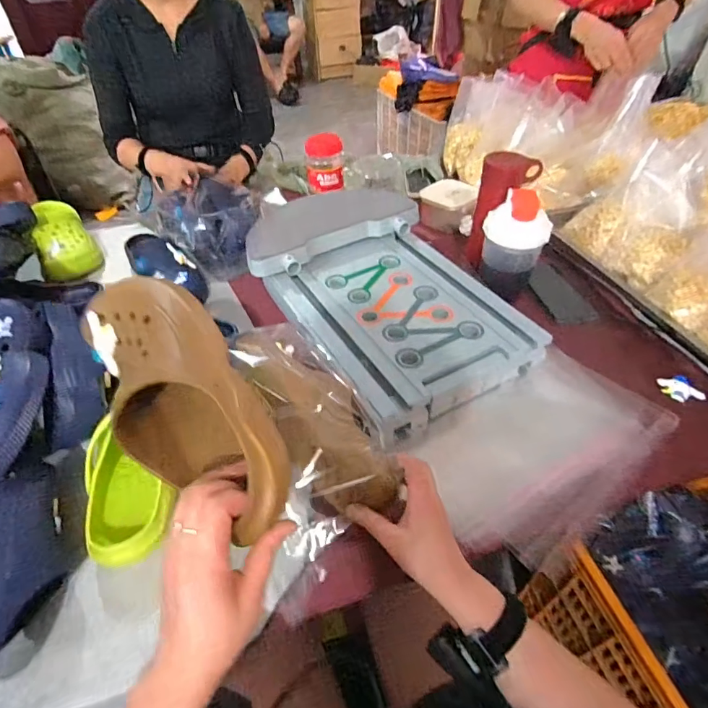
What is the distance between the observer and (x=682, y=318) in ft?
2.258

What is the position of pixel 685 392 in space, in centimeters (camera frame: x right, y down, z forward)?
(47.3, 5.6, 65.0)

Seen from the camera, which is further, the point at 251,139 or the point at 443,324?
the point at 251,139

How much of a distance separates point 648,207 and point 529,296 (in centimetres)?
23.6

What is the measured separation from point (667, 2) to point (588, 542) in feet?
4.292

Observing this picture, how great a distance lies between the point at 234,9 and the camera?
1.099 m

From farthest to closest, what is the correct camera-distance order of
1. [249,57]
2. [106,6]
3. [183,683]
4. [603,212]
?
[249,57] → [106,6] → [603,212] → [183,683]

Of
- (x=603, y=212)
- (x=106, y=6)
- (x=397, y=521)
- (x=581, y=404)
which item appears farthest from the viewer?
(x=106, y=6)

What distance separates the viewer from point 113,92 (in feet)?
3.674

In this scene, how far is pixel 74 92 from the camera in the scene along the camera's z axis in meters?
2.207

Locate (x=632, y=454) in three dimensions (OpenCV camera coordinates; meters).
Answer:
(0.355, 0.129, 0.577)

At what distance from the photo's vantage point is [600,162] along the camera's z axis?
0.924 m

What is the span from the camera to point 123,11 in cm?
101.8

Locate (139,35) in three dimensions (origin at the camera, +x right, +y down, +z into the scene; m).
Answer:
(-0.524, -0.774, 1.056)

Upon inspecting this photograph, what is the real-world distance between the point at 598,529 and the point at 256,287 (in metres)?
0.756

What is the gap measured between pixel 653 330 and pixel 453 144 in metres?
0.719

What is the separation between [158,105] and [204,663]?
1.310 metres

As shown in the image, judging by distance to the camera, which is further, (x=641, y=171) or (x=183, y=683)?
(x=641, y=171)

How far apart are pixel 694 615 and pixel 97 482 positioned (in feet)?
2.906

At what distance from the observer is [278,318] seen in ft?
2.630

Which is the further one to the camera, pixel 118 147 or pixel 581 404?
pixel 118 147

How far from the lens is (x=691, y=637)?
701 millimetres

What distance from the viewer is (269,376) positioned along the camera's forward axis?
0.524 metres
